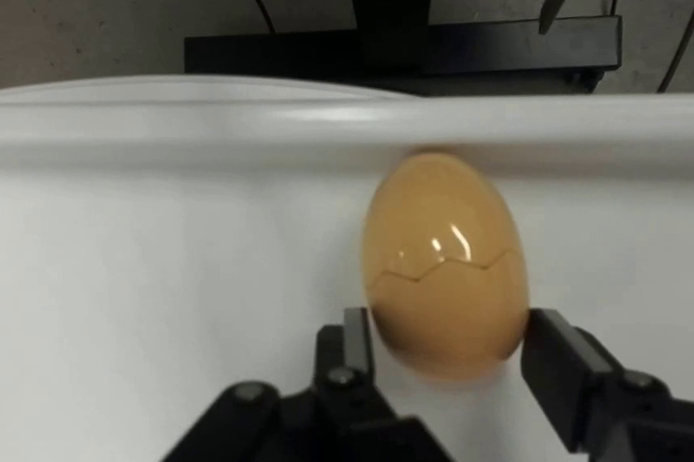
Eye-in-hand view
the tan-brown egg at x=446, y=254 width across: 1.8 inches.
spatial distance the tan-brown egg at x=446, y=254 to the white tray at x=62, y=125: 5.2 inches.
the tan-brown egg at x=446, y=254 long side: 2.6 inches.
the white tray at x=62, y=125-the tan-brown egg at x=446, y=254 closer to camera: The tan-brown egg.
